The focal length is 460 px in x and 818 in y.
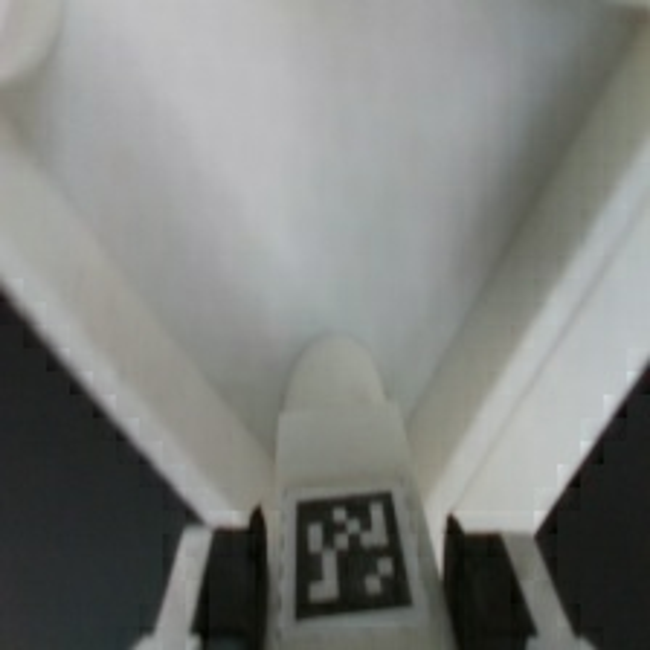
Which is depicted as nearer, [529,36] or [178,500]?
[529,36]

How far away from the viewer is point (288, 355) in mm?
142

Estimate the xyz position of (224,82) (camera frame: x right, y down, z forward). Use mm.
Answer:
(-29, -36, 125)

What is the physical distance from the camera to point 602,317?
116 mm

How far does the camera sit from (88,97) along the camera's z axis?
0.125 metres

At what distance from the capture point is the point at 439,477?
0.409 feet

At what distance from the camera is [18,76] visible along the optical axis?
12.3 cm

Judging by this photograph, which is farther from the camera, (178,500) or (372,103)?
(178,500)

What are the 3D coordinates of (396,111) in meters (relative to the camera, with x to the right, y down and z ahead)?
(0.019, -0.033, 0.129)

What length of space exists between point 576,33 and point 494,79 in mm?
23

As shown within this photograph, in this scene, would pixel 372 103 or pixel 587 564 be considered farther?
pixel 587 564

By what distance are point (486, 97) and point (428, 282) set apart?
0.034 metres

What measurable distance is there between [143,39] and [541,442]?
0.400 feet

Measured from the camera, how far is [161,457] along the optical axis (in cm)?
11.9

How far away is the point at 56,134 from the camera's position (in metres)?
0.127

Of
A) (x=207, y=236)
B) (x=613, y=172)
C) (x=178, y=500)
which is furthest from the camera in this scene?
(x=178, y=500)

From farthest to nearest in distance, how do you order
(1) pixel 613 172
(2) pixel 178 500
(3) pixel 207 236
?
1. (2) pixel 178 500
2. (3) pixel 207 236
3. (1) pixel 613 172

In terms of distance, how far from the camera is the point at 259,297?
13.8 centimetres

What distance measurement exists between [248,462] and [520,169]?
0.094 m

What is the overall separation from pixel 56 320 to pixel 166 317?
3.2 centimetres

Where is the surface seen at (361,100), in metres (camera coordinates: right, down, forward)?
(0.009, -0.034, 0.128)

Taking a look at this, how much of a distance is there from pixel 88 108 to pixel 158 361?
1.69 inches

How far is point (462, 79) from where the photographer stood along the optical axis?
0.418ft
